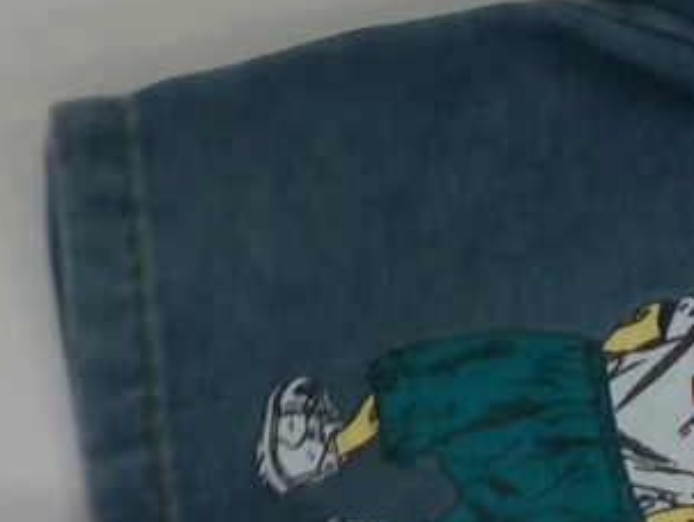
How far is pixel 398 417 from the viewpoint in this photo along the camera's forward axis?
10.98 inches

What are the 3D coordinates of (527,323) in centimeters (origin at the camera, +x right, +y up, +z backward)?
(3.7, -1.3, -28.5)

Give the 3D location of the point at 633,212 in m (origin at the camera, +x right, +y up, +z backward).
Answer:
(0.060, 0.010, -0.294)

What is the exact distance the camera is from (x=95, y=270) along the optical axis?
11.27 inches

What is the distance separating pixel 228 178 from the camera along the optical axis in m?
0.29

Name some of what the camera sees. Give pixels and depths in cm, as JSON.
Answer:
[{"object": "printed leg", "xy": [600, 221], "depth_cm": 29.3}]

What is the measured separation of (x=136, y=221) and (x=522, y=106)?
0.08 meters

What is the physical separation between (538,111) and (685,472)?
8.1 cm

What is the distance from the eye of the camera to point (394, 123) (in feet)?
0.97

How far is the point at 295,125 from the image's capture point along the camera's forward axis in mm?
295

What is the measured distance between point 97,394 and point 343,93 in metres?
0.08

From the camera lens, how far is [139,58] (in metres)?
0.30

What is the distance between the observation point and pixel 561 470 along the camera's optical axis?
27.7cm

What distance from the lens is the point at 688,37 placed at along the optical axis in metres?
0.30

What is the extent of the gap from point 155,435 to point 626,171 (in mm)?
112
